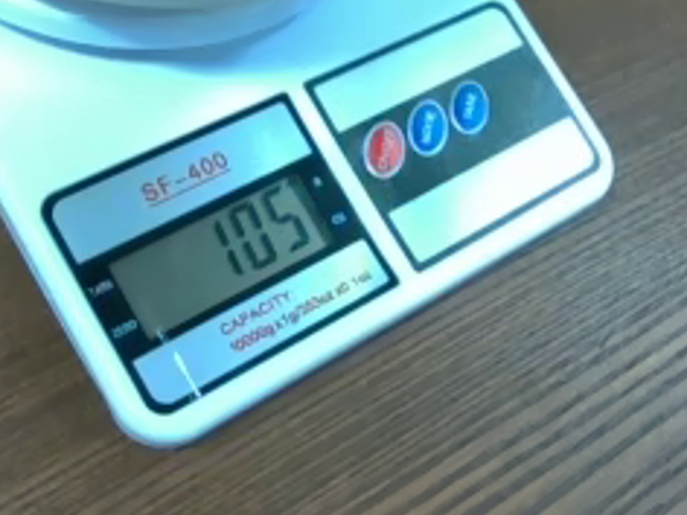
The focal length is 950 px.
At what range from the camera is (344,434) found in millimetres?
231

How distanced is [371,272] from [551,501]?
7.4 centimetres

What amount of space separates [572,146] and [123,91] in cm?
12.1

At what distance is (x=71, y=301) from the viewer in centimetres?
20.5

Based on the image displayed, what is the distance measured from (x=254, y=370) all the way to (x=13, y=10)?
99mm

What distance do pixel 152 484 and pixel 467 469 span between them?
7.7 centimetres

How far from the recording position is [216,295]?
216 millimetres

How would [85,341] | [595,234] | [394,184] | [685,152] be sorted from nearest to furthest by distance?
[85,341] → [394,184] → [595,234] → [685,152]

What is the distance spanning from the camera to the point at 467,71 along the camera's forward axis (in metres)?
0.26

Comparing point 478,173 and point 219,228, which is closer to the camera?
point 219,228

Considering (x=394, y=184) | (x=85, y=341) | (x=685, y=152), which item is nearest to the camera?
(x=85, y=341)

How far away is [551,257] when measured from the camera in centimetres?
26.7

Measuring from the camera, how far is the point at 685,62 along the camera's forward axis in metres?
0.31

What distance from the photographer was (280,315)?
21.9 cm

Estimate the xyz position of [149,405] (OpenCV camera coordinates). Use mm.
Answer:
(-42, 32, 203)

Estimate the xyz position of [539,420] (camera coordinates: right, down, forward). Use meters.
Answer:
(0.050, 0.042, 0.247)

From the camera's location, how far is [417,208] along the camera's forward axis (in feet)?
0.79

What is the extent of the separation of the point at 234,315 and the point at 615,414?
108mm

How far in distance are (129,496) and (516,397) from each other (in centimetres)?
10.1

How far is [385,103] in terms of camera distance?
24.5cm

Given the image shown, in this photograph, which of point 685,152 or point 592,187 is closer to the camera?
point 592,187

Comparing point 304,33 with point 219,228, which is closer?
point 219,228

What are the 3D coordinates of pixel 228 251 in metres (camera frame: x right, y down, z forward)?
(-0.027, -0.001, 0.220)
